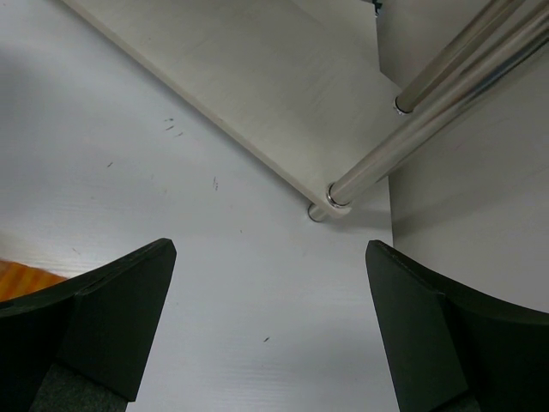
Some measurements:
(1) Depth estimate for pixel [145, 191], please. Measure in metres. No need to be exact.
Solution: approx. 0.37 m
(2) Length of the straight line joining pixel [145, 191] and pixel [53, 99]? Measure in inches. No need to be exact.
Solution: approx. 6 in
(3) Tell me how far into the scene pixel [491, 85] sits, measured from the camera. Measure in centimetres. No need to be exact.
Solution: approx. 18 cm
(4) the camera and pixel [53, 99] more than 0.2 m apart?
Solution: yep
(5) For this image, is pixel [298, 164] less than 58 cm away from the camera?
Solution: yep
